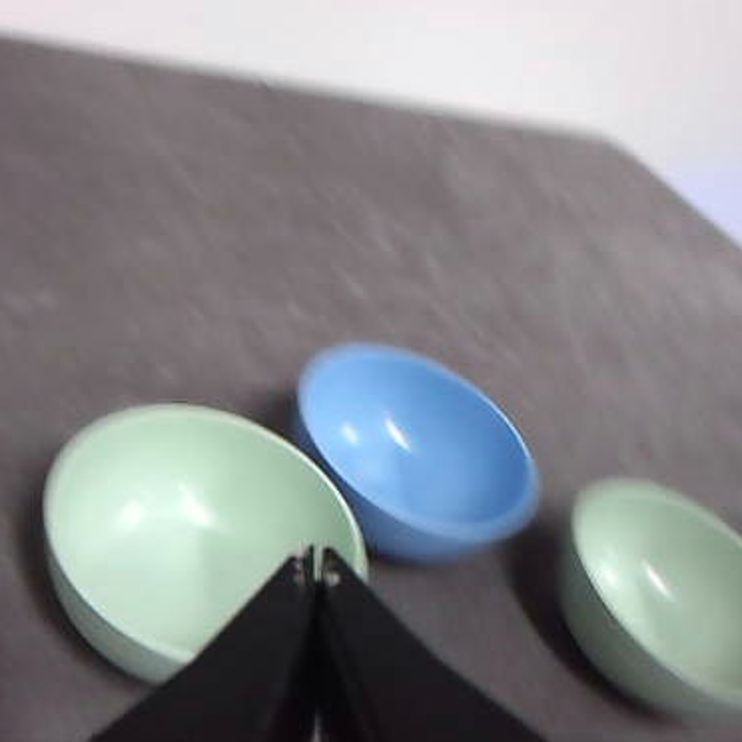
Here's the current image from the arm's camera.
**Question:** Work out how far left or right the blue bowl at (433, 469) is from the claw.
[A] left: 70 mm
[B] right: 70 mm
**Answer:** B

**Question:** Tell me whether the jaws would still fall short of the blue bowl once pushed 780 mm along their axis.
[A] Yes
[B] No
**Answer:** B

